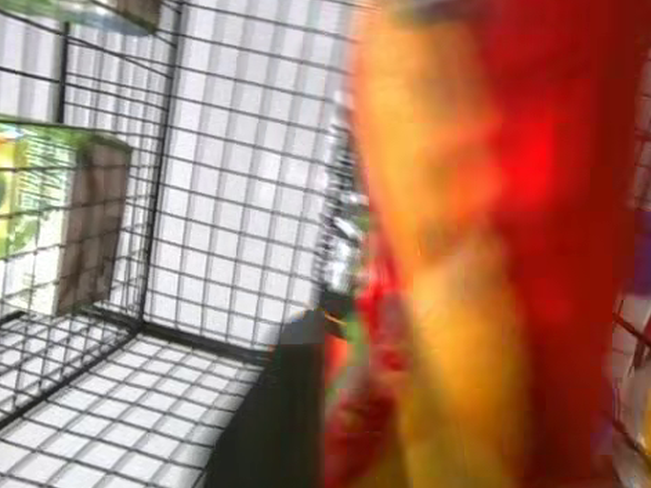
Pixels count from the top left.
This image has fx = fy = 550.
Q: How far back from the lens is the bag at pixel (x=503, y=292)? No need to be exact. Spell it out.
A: Eight centimetres
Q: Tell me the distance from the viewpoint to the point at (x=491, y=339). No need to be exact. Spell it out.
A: Eight centimetres
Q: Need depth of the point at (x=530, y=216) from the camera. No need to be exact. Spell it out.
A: Eight centimetres
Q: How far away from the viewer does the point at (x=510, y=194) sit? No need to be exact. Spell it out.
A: Eight centimetres
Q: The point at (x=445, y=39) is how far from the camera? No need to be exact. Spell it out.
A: Eight centimetres
